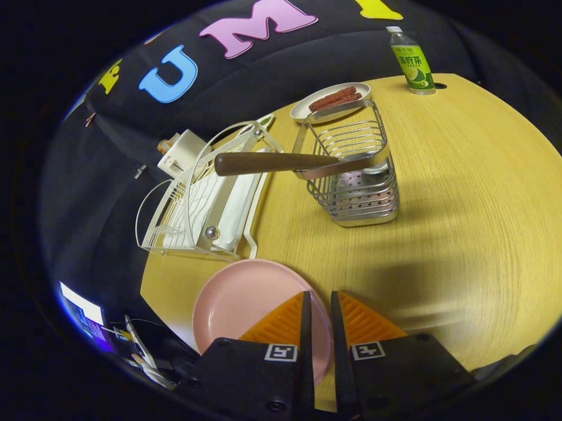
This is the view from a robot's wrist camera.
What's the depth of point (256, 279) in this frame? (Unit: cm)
21.5 cm
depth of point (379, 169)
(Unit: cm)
17.8 cm
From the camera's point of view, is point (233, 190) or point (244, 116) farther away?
Point (244, 116)
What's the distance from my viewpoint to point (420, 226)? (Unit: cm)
14.3 cm
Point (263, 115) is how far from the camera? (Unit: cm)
65.4 cm
